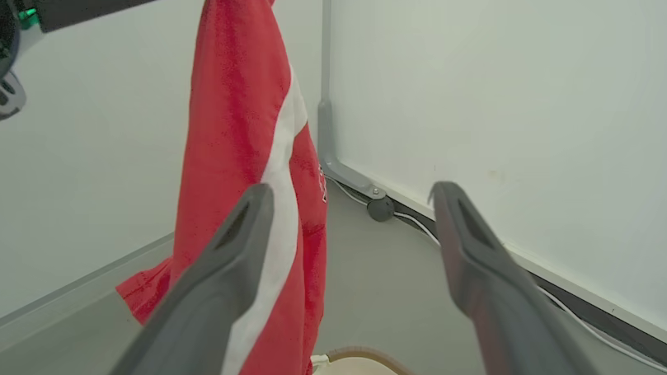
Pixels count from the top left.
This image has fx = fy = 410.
The picture puts the surface at (650, 105) at a depth of 52.5 centimetres.
Comparing how far the surface at (351, 255) and the surface at (578, 193) are from the camera, the nearer is the surface at (578, 193).
Measured from the camera, the surface at (138, 215) is 73.3 centimetres away.
The estimated depth of the surface at (655, 336) from the camera is 63.4 centimetres.
Looking at the surface at (495, 111) and the surface at (86, 81), the camera sits closer to the surface at (86, 81).
